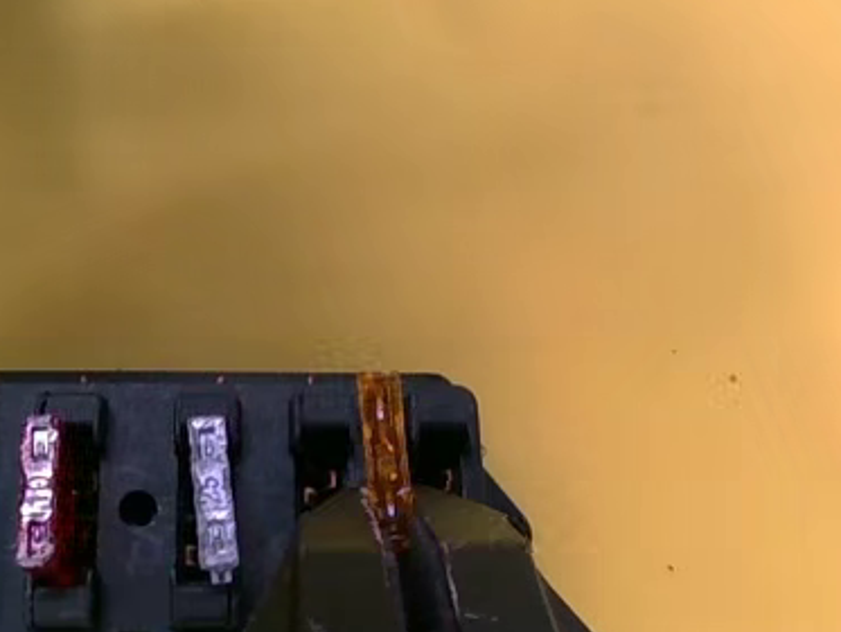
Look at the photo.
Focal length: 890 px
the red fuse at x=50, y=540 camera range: 10cm.
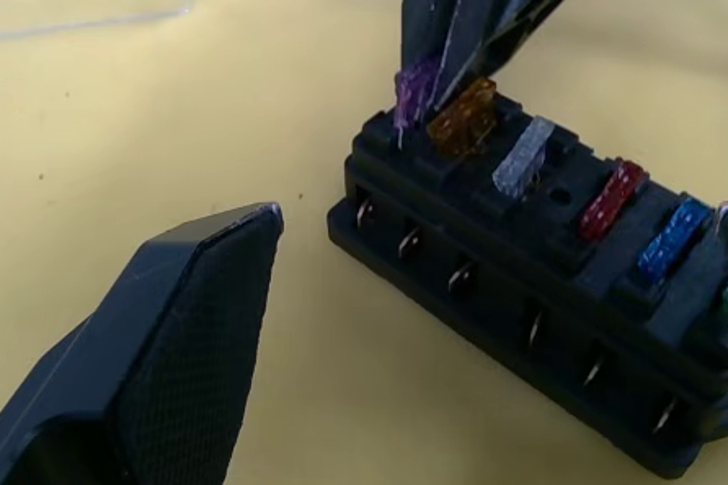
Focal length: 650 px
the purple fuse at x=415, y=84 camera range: 14cm.
